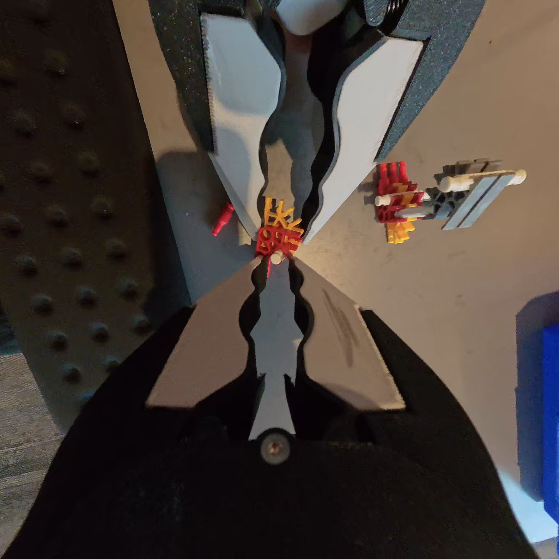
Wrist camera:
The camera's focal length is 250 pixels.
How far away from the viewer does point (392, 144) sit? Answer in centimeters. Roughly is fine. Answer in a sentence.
Point (392, 144) has a depth from the camera of 11 cm.

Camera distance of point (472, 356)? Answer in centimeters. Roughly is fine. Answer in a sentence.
Measured from the camera, point (472, 356) is 20 cm away.

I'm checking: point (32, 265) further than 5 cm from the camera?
yep

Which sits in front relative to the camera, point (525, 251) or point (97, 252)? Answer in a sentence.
Of point (525, 251) and point (97, 252), nearest the camera position is point (97, 252).

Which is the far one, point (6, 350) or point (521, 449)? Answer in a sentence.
Between point (521, 449) and point (6, 350), the one that lies farther from the camera is point (6, 350).

